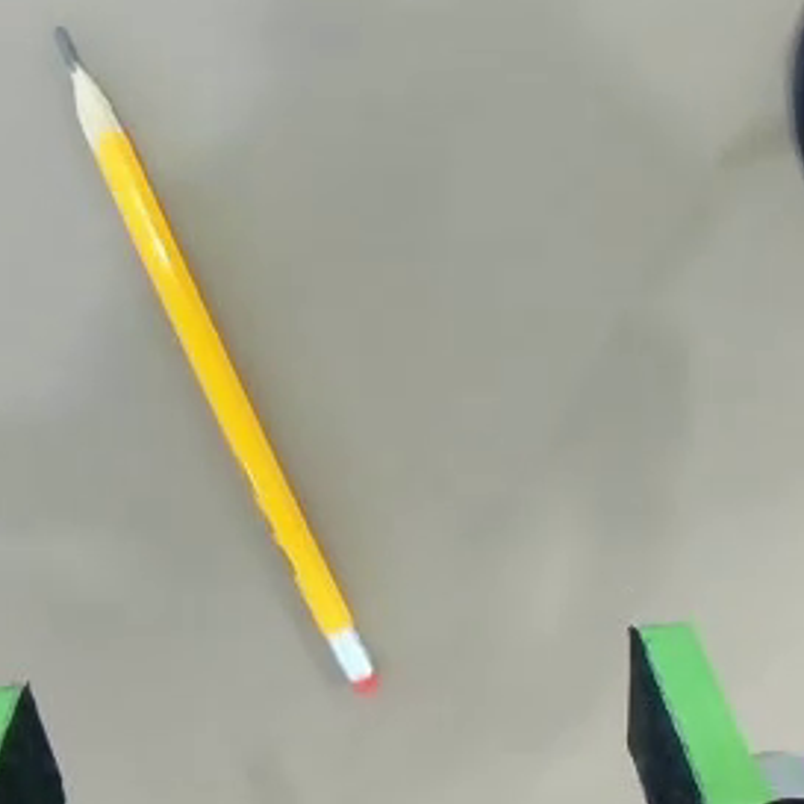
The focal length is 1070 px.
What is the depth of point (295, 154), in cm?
21.6
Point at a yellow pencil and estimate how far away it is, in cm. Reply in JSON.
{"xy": [131, 192], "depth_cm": 21.2}
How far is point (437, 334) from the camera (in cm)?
22.7
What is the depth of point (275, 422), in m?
0.231
